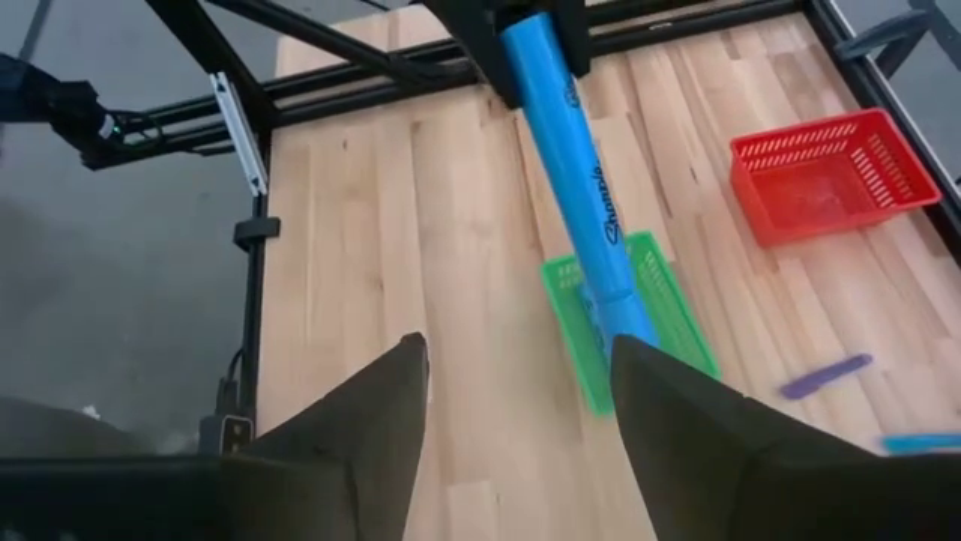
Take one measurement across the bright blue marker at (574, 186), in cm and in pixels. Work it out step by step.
True size ≈ 1.6 cm
Edges: (554, 194), (604, 177)
Size in pixels = √((604 - 554)² + (194 - 177)²) = 53 px
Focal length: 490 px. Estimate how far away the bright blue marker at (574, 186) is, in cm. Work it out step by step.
Depth = focal length × true size / size in pixels = 490 × 1.6 / 53 = 14.8 cm
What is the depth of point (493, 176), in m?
0.59
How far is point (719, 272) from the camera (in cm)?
49.9
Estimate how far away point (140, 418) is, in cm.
149.4
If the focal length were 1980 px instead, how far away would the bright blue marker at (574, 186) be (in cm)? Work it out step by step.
Depth = focal length × true size / size in pixels = 1980 × 1.6 / 53 = 59.8 cm
